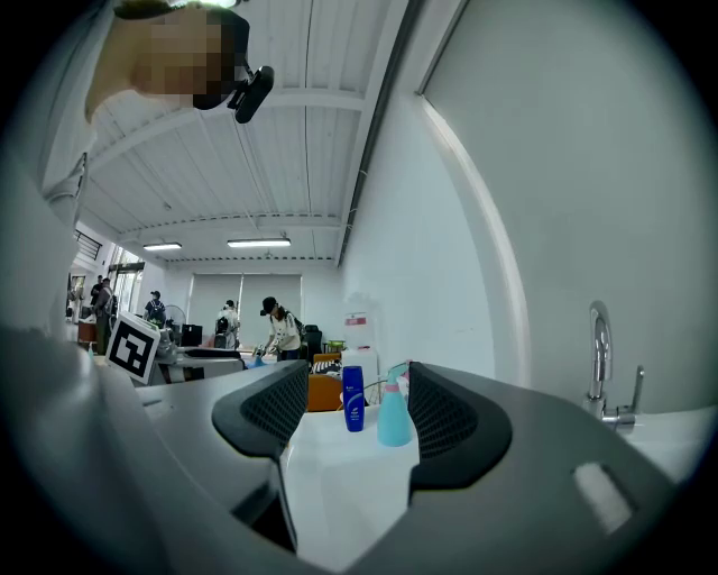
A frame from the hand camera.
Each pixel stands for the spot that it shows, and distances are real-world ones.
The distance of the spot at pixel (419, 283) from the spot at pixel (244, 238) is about 366 cm.
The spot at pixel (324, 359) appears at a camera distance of 294 cm.
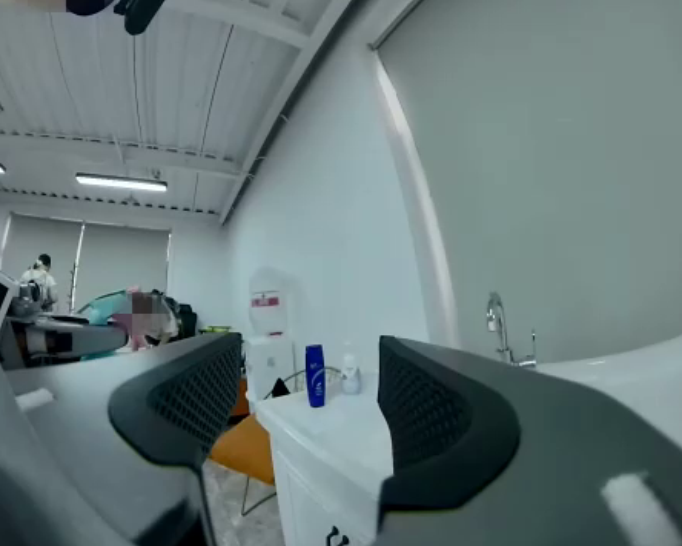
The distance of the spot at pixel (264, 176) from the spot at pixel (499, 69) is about 219 cm.
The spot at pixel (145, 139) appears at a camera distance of 170 cm.
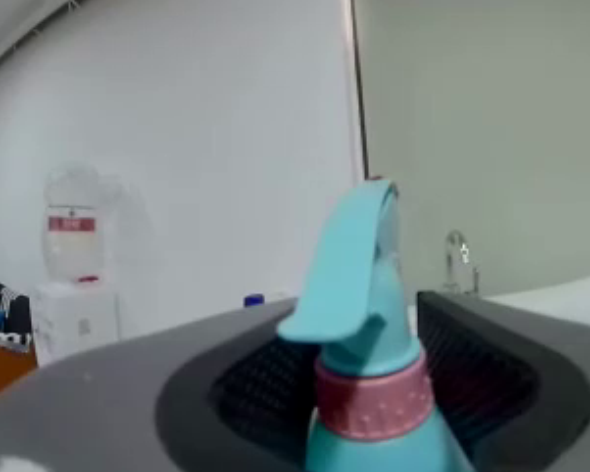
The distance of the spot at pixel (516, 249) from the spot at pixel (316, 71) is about 93 cm.
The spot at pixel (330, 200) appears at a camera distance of 90 cm.
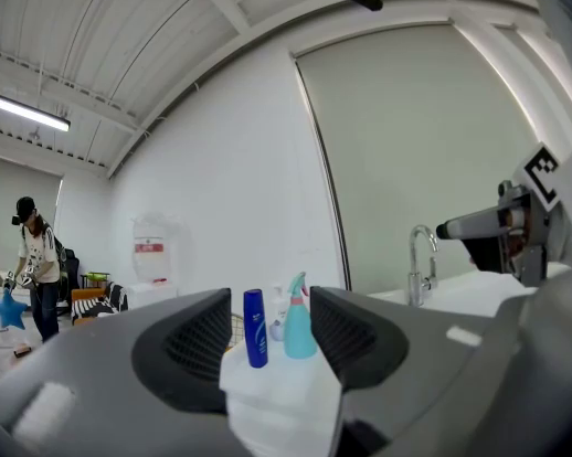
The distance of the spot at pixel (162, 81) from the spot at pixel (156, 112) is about 37 cm.
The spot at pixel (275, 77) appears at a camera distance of 83 cm.
